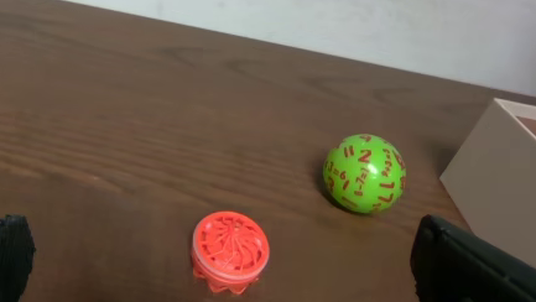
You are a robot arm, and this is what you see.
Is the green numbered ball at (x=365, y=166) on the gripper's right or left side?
right
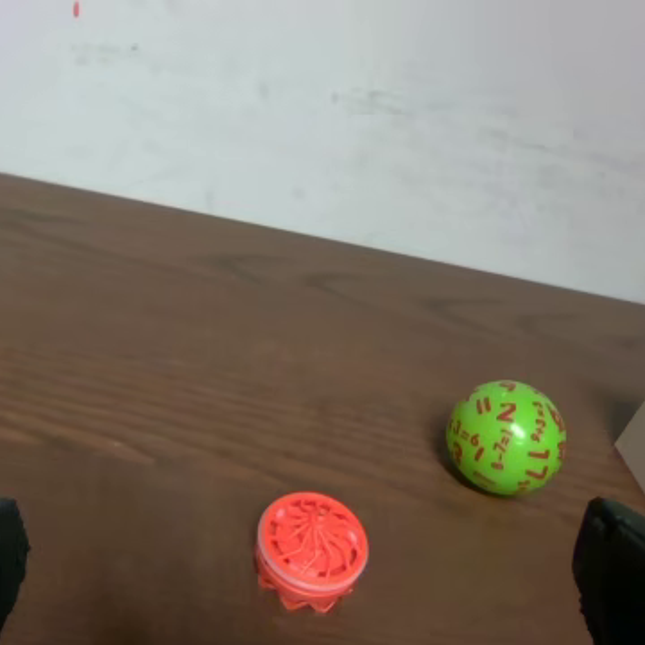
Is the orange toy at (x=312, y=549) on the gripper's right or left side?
right
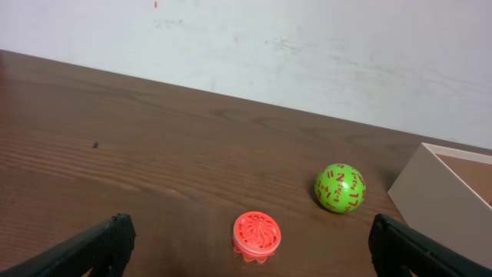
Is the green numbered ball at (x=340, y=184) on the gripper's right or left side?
right
